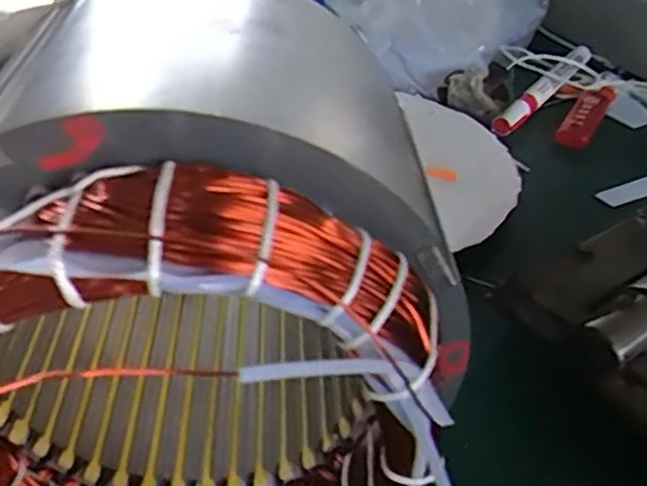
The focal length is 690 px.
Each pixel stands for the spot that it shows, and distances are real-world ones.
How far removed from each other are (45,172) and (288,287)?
6.1 cm

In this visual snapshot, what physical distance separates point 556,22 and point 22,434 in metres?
0.509

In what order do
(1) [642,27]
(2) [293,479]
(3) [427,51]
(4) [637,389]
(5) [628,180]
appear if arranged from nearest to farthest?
1. (2) [293,479]
2. (4) [637,389]
3. (5) [628,180]
4. (3) [427,51]
5. (1) [642,27]

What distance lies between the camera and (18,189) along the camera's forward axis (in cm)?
15.4

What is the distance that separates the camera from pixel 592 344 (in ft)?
0.836

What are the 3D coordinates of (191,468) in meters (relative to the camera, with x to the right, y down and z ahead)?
(-0.042, 0.073, 0.222)

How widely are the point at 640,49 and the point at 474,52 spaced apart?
0.573 ft

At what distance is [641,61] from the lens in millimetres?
557

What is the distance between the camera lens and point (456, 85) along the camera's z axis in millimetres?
453

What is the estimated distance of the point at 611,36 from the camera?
54.0cm

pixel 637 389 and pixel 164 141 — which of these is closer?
pixel 164 141

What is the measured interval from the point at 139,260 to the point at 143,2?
156 millimetres

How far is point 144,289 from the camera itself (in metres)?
0.130

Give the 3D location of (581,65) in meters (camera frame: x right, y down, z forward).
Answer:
(0.194, -0.133, 0.518)

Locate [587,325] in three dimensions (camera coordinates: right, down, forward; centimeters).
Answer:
(9.5, 3.0, 24.9)

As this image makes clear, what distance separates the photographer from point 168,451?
0.222 meters

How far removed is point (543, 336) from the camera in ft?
0.906

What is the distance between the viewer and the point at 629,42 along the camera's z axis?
53.9 cm

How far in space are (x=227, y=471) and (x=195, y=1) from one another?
0.544 feet

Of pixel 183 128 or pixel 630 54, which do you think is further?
pixel 630 54

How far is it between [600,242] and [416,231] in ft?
0.617

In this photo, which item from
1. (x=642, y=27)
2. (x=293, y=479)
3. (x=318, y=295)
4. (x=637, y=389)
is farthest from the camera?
(x=642, y=27)

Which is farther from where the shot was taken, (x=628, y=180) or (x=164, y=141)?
(x=628, y=180)
